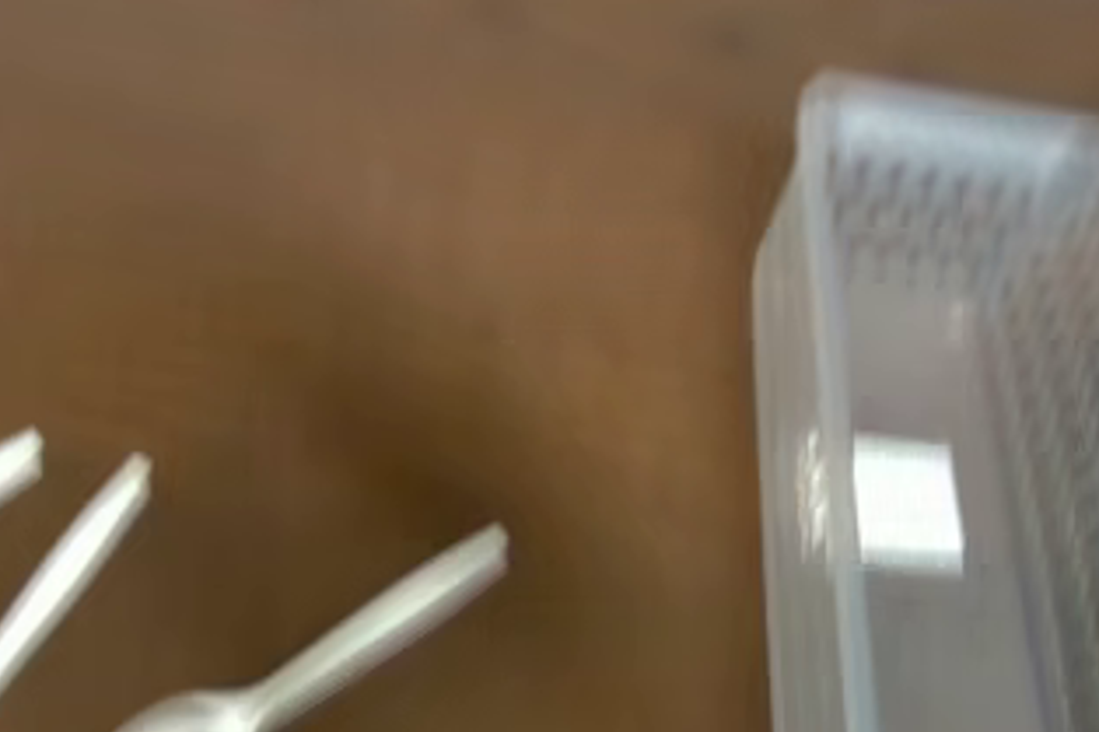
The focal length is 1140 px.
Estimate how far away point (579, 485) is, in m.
0.416
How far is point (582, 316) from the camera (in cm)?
44.7
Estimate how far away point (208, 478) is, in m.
0.392
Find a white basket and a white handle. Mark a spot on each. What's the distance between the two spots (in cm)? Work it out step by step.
White basket: at (1023, 698), depth ≈ 40.8 cm
White handle: at (463, 569), depth ≈ 39.4 cm
Offset across the image ≈ 20.6 cm
Depth offset = 40.8 - 39.4 = 1.4 cm
Straight-line distance = sqrt(offset across the image^2 + depth offset^2) = sqrt(20.6^2 + 1.4^2) = 20.6 cm
